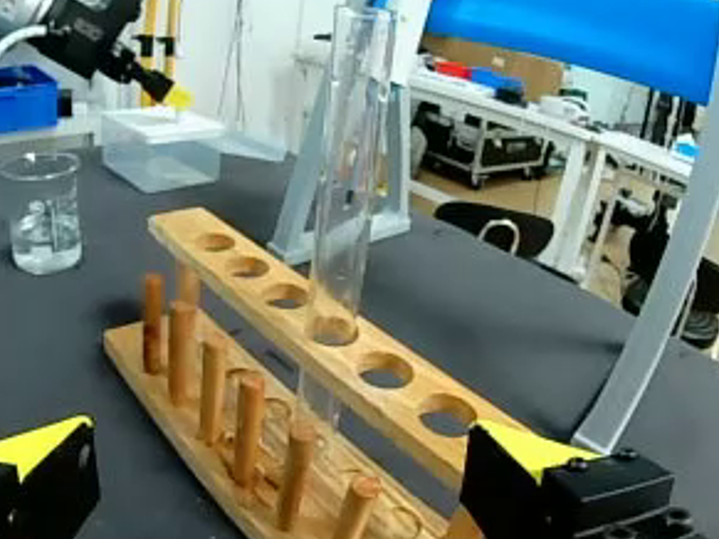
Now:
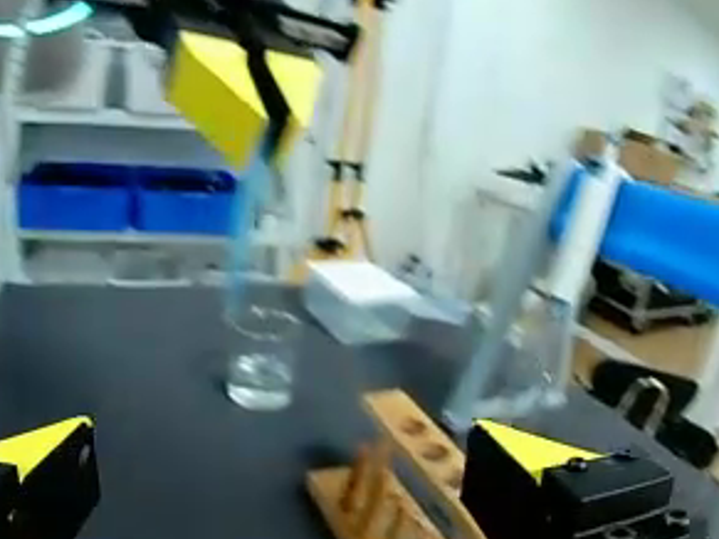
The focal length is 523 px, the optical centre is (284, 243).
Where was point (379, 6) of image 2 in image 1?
out of view
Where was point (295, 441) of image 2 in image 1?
[90, 299]
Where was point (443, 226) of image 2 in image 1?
[264, 97]
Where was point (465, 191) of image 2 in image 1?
[285, 60]
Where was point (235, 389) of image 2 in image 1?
[23, 256]
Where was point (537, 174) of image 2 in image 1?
hidden
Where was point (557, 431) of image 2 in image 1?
[408, 258]
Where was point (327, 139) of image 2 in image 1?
hidden
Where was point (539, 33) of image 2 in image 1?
out of view
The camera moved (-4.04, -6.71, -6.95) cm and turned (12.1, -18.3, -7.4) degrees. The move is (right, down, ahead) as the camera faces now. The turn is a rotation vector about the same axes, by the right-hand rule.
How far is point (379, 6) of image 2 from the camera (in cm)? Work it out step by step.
Same point in image 1: out of view, so can't triangulate
Depth ≈ 195.8 cm
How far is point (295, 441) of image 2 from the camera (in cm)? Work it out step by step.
Same point in image 1: (90, 299)
Lens distortion: too large to triangulate
Depth ≈ 44.2 cm
